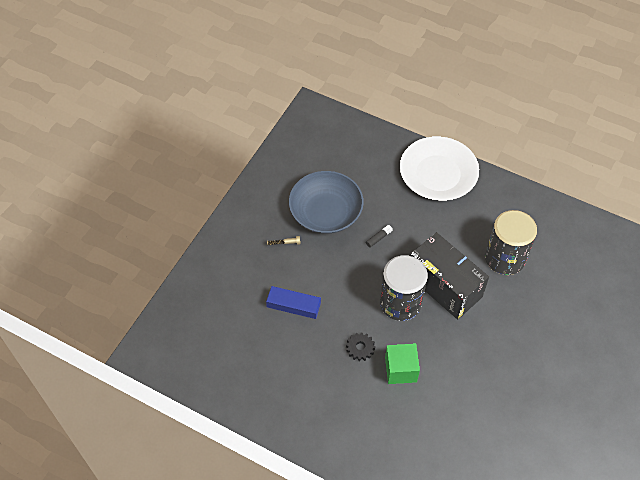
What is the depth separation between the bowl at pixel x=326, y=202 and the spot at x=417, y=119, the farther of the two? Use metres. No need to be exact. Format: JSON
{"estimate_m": 1.3}
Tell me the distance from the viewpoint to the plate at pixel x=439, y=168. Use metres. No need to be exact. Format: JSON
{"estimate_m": 1.8}
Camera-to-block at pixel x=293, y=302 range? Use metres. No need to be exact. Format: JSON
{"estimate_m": 1.6}
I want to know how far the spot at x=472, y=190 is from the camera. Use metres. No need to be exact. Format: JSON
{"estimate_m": 1.7}
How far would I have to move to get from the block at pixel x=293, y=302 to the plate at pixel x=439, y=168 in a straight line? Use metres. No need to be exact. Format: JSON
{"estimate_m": 0.4}
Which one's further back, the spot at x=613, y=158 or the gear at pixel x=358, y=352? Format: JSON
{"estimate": "spot at x=613, y=158"}
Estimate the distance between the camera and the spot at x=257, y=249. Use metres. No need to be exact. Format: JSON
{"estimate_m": 1.7}
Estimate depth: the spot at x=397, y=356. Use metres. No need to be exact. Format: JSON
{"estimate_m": 1.5}
